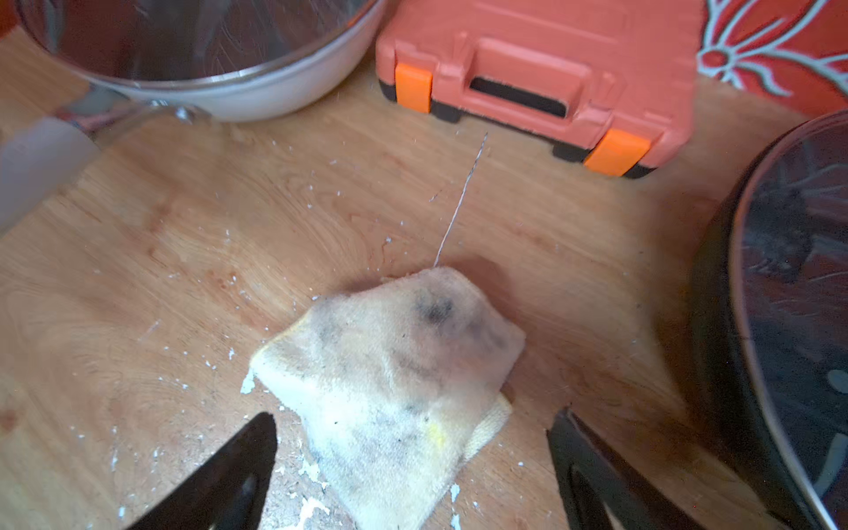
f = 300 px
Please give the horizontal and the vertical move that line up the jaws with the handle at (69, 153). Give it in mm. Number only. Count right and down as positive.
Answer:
(-217, -60)
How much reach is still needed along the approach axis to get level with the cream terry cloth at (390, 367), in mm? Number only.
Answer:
79
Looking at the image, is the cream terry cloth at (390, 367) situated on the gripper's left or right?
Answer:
left
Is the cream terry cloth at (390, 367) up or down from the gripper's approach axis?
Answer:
down
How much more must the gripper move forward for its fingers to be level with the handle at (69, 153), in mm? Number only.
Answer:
127
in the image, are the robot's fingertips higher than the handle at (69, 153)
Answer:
no
